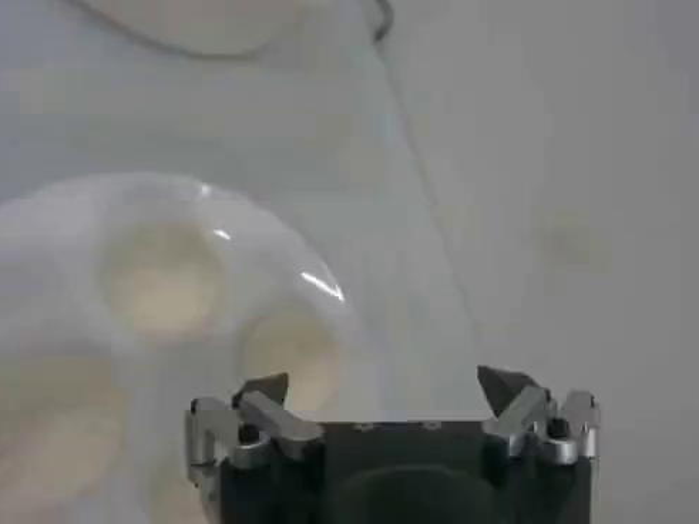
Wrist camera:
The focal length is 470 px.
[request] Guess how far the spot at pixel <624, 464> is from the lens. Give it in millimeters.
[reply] That's 454 mm.
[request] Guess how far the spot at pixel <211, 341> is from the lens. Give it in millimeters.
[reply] That's 338 mm.
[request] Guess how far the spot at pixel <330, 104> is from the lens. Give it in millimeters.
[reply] That's 532 mm.
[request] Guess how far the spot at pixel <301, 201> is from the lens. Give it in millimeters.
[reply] That's 449 mm.
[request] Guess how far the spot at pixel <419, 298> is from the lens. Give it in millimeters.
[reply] That's 514 mm.
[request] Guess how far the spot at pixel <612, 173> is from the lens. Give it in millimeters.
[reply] That's 445 mm.
